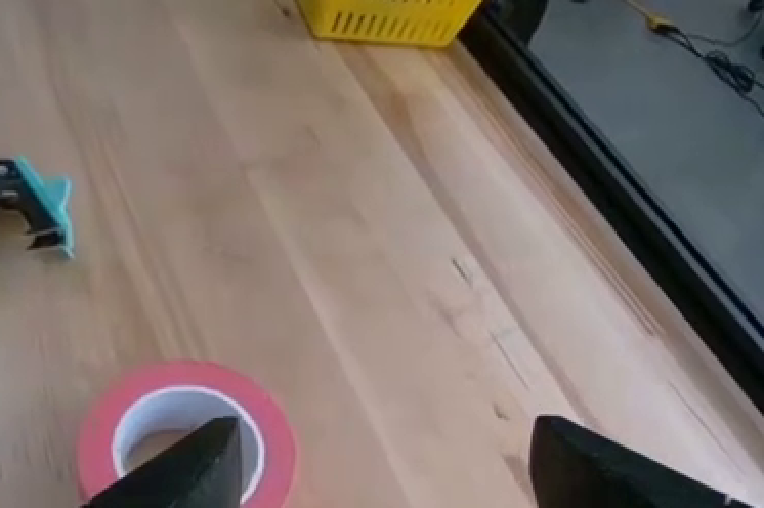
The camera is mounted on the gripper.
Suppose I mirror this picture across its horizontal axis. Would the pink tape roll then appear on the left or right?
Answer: left
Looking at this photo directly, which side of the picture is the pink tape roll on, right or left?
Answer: left
